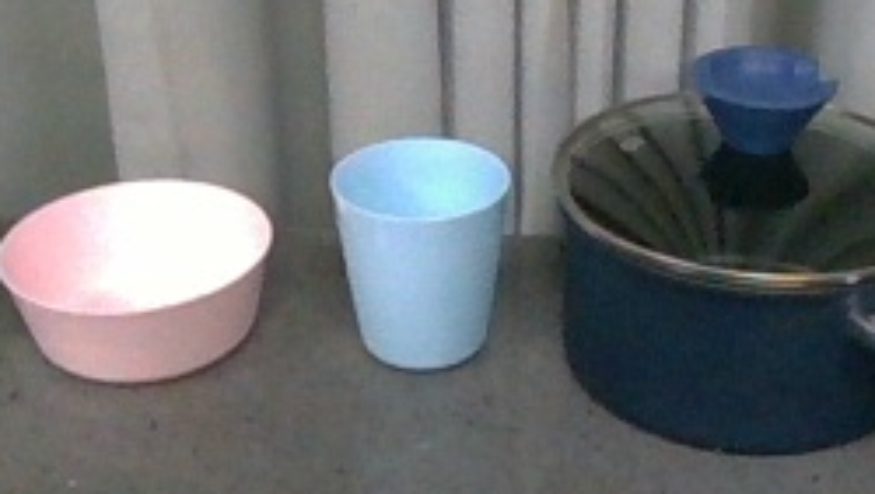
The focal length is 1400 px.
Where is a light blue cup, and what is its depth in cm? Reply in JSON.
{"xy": [407, 275], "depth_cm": 57.8}
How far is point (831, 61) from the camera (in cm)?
68.9
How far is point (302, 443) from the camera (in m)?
0.559
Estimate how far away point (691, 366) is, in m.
0.543
